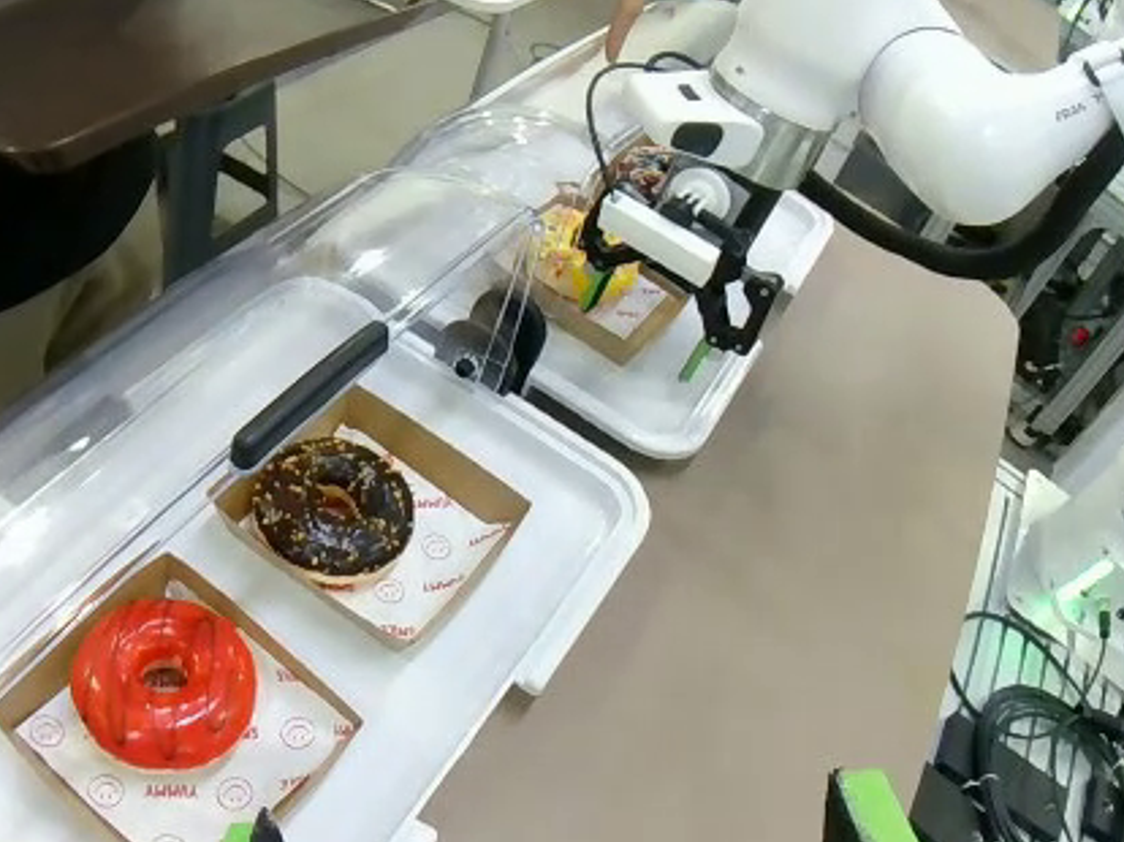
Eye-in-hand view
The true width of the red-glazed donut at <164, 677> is 95 mm.
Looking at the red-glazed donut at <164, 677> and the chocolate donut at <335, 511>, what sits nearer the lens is the red-glazed donut.
